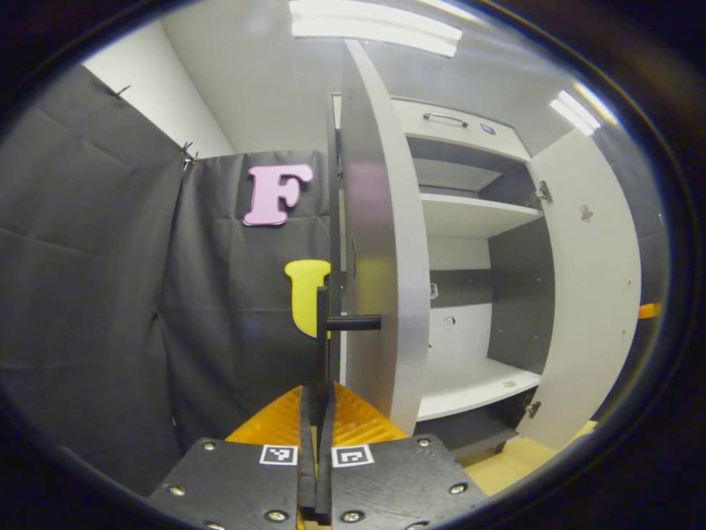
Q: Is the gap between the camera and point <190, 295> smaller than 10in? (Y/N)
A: N
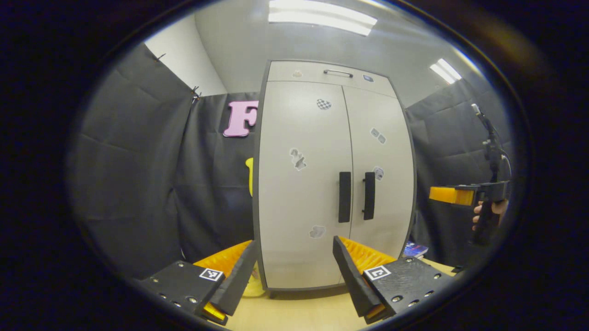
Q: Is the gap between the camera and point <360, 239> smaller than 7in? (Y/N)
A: N
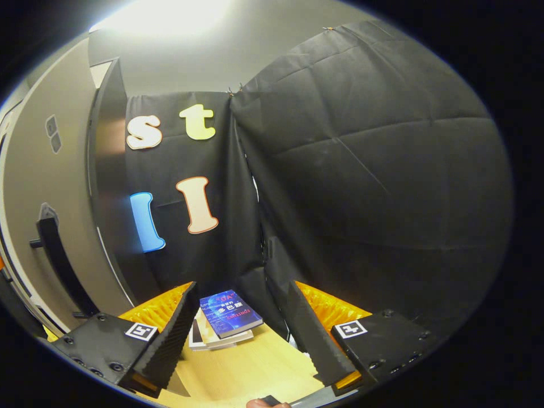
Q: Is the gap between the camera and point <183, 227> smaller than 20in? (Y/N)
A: N
